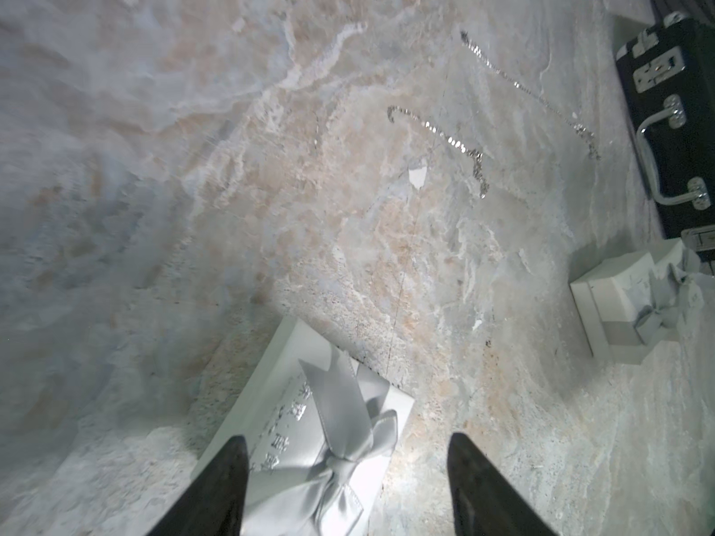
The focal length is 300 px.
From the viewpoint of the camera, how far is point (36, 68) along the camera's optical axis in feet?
0.436

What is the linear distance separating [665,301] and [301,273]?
0.324 meters

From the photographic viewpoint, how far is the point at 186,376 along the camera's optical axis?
0.140 m

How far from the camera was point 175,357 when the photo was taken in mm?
140

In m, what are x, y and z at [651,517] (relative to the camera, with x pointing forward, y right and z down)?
(0.291, 0.280, 0.222)

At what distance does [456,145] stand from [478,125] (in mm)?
36

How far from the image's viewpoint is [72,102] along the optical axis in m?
0.137

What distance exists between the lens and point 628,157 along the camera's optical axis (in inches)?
15.02

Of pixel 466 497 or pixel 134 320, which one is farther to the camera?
pixel 134 320

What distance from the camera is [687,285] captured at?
29.8 centimetres

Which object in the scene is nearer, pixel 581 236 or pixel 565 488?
pixel 565 488

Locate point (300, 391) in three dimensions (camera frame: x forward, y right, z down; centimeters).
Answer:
(12.6, -2.4, 4.9)

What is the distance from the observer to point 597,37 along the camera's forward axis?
391mm

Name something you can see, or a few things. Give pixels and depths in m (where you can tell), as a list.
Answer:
- silver necklace [437,131]
- black latched case [704,139]: 0.351 m
- grey bow [342,465]: 0.125 m

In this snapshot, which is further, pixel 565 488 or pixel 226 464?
pixel 565 488

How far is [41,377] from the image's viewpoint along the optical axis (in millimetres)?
118

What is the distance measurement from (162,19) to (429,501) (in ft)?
0.997

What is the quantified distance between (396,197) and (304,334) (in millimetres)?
120
